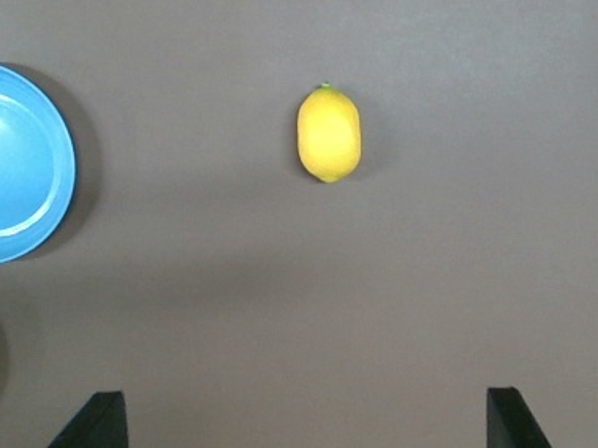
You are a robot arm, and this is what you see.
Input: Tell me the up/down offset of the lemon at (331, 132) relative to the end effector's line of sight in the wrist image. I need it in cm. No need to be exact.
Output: Up by 5 cm.
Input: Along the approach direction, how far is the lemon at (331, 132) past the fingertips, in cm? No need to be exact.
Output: ~40 cm.
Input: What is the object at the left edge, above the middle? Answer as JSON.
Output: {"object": "blue plate"}
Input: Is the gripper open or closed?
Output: It's open
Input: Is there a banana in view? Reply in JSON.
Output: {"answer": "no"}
